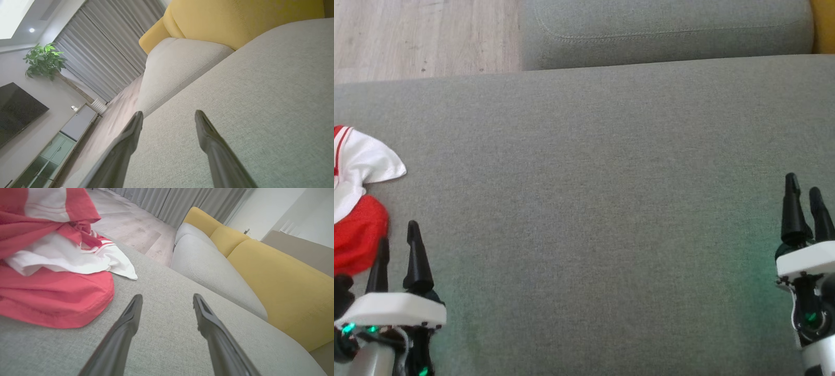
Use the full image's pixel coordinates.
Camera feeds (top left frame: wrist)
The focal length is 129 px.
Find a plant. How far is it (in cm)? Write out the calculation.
Location: (44, 60)
Endpoints: (29, 77), (56, 51)
Size in pixels = √((56 - 29)² + (77 - 51)²) = 37 px
Physical size ≈ 74.6 cm
Depth = focal length × physical size / size in pixels = 129 × 74.6 / 37 = 260.1 cm
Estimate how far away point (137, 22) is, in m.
3.138
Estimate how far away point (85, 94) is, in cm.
324.0
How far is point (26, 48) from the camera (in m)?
2.825
